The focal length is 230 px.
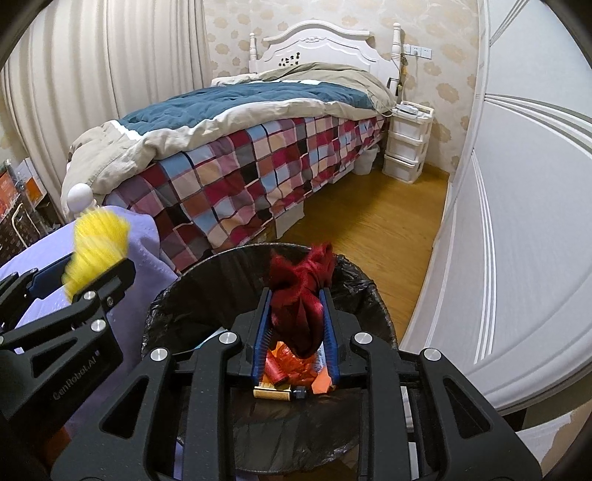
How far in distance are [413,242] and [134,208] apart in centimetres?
118.5

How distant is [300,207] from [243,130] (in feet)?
2.073

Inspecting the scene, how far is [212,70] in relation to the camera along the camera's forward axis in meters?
1.807

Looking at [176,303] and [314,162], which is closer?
[176,303]

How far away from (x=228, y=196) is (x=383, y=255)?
766mm

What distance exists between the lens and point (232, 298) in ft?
0.980

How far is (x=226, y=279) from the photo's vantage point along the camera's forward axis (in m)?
0.292

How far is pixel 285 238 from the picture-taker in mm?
1121

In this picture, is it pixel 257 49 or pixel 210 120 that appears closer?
pixel 210 120

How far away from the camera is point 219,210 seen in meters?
0.593

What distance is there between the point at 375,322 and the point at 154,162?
19.90 inches

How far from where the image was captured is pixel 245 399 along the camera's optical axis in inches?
9.24

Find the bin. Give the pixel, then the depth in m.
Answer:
[207,281], 0.280 m

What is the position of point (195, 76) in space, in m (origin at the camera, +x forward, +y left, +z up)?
(1.670, 1.004, 1.608)

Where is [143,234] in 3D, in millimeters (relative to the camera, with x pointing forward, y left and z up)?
(275, 221, 6)

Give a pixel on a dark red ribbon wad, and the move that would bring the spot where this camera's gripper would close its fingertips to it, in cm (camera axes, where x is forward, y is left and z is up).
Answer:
(300,296), offset (-3.0, -0.1, 1.1)

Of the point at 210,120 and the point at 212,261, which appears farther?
the point at 210,120

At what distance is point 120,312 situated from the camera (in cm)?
18.1

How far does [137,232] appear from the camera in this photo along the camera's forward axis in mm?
267
